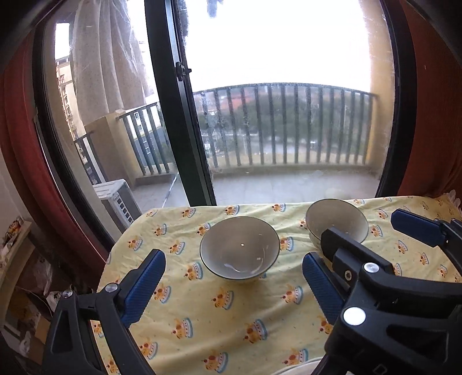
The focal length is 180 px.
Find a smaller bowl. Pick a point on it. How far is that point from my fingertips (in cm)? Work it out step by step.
Where the fingertips would meet: pixel (232, 247), depth ≈ 13.1 cm
Smaller bowl: pixel (239, 247), depth ≈ 30.7 cm
Forward = object depth - fingertip depth = 30.7 - 13.1 = 17.6 cm
Right of the fingertips ≈ 1.3 cm
Down from the fingertips ≈ 4.8 cm
Total distance = √(forward² + right² + down²) = √(17.6² + 1.3² + 4.8²) = 18.3 cm
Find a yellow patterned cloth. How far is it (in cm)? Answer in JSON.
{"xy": [201, 323], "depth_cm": 22.8}
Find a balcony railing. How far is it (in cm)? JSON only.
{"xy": [262, 124], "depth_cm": 49.9}
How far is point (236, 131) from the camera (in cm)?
52.3
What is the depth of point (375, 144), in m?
0.461
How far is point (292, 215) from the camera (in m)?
0.392
